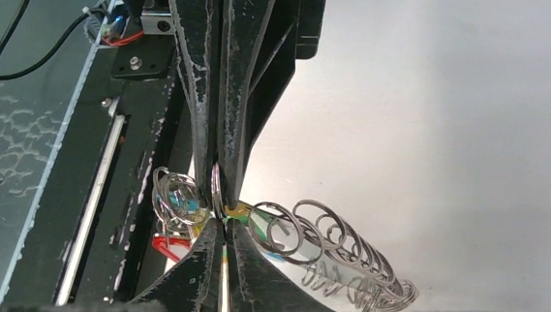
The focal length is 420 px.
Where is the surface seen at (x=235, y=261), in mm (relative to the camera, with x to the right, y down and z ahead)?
(-10, 26, 102)

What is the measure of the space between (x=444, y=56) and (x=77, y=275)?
373 millimetres

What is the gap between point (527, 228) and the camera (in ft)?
0.966

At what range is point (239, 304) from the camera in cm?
7.6

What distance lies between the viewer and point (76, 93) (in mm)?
456

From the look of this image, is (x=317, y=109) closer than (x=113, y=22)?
Yes

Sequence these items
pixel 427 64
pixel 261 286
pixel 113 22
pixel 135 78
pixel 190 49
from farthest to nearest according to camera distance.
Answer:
pixel 113 22
pixel 135 78
pixel 427 64
pixel 190 49
pixel 261 286

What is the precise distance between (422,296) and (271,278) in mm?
230

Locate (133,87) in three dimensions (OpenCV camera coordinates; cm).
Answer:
(-15.4, -7.4, 44.0)

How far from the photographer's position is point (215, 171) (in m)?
0.136

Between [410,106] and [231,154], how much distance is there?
0.258m

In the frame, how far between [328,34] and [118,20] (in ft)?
0.826

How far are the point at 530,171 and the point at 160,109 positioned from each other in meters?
0.319

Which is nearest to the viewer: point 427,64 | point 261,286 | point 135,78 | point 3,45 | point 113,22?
point 261,286

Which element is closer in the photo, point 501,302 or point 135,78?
point 501,302

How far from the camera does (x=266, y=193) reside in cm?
35.0

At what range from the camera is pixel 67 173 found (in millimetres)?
405

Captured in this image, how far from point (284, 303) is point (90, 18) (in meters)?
0.529

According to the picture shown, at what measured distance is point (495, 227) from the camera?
0.299 meters

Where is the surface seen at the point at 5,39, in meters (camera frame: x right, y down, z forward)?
(-0.361, -0.157, 0.525)

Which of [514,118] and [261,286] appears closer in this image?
[261,286]

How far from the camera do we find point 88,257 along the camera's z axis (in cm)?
35.8

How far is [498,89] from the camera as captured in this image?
0.346 m
